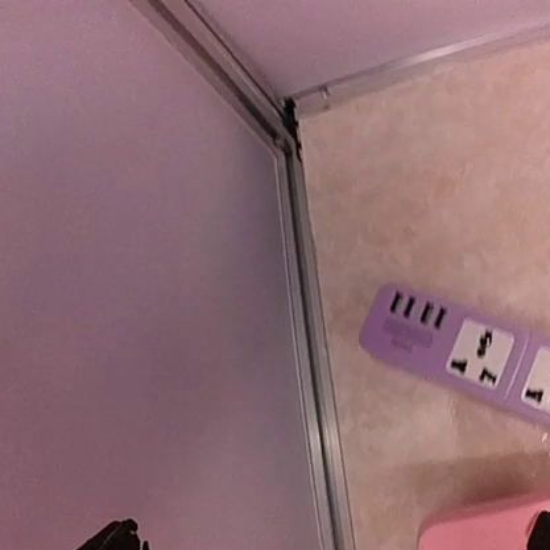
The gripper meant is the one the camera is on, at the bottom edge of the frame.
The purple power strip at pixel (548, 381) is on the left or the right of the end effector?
right

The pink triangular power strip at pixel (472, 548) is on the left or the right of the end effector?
right

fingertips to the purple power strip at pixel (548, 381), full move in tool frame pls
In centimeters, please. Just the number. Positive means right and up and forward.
12.6, -5.5, 14.2

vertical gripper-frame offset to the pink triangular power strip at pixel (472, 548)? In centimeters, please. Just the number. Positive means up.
-12.9

